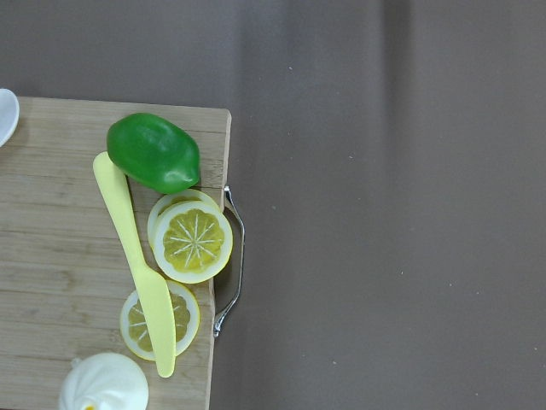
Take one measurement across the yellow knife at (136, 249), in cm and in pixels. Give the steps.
Physical span ≈ 16.9 cm
Edges: (105, 152), (174, 366)
Span in the image = sqrt((174 - 105)^2 + (366 - 152)^2) = 225 px
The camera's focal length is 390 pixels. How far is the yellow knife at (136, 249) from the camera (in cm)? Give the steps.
Distance from the camera = focal length * physical span / span in the image = 390 * 16.9 / 225 = 29.3 cm
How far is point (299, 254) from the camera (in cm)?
31.9
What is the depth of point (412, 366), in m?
0.308
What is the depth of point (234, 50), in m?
0.340
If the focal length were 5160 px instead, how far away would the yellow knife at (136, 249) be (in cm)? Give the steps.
Distance from the camera = focal length * physical span / span in the image = 5160 * 16.9 / 225 = 387.6 cm
